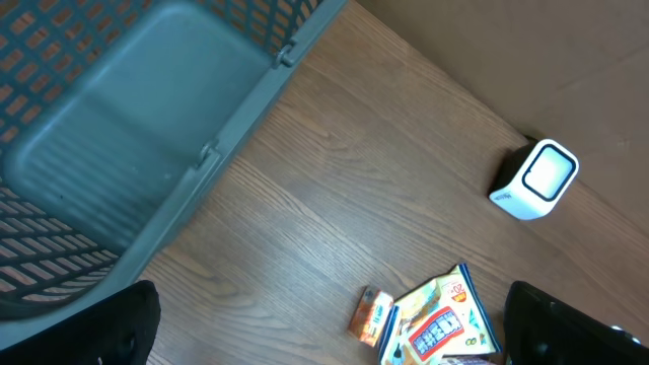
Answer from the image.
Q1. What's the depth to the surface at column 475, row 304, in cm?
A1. 52.2 cm.

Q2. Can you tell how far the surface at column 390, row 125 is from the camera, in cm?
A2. 58.9 cm.

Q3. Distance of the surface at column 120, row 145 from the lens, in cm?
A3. 45.2 cm.

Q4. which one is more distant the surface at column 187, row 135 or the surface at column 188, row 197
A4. The surface at column 187, row 135.

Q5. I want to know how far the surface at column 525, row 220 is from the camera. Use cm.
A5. 62.0 cm.

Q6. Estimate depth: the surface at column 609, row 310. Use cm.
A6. 62.5 cm.

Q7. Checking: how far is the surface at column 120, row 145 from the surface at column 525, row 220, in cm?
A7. 69.5 cm.

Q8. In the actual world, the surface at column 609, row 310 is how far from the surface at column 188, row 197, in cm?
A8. 79.0 cm.

